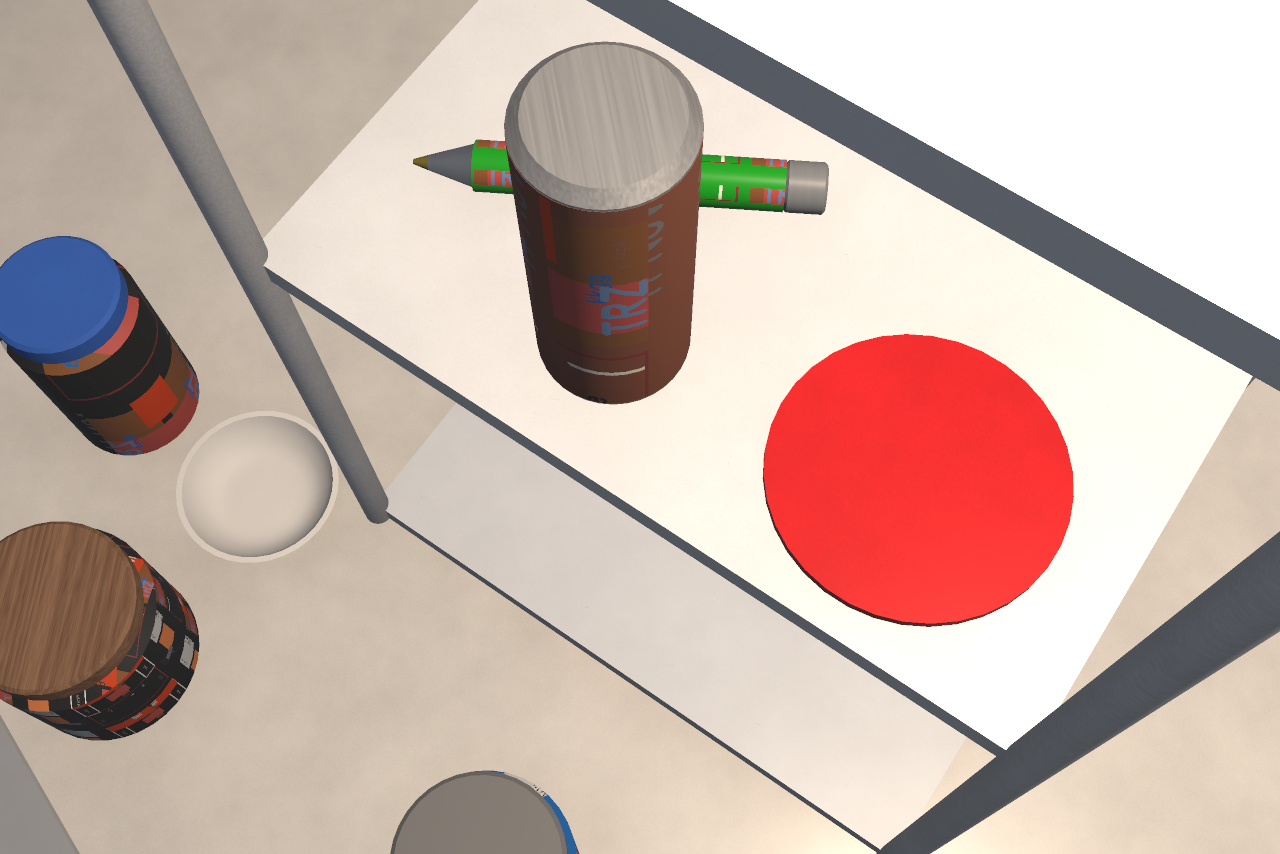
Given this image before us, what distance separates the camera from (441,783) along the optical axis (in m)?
0.621

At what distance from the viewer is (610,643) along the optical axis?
0.734 metres

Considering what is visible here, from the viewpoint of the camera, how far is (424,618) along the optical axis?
0.752m

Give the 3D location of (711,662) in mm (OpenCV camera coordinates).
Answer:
(36, 118, 730)

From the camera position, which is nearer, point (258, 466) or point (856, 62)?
point (856, 62)

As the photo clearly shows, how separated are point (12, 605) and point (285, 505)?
0.154 meters

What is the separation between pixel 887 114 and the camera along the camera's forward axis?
9.03 inches

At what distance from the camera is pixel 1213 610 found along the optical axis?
284mm

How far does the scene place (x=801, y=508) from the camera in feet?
1.570

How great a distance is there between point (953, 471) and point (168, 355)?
43.4 cm

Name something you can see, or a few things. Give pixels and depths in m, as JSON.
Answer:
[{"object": "can", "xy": [608, 215], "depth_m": 0.379}, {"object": "bowl", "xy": [257, 486], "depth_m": 0.776}]

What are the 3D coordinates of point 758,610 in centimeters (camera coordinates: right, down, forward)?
(6.0, 9.3, 74.0)

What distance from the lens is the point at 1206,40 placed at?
234mm

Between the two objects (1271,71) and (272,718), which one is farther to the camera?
(272,718)

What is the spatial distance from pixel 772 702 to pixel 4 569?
14.42 inches

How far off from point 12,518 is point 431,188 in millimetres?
379

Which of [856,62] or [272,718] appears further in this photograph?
[272,718]

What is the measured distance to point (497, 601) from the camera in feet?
2.477
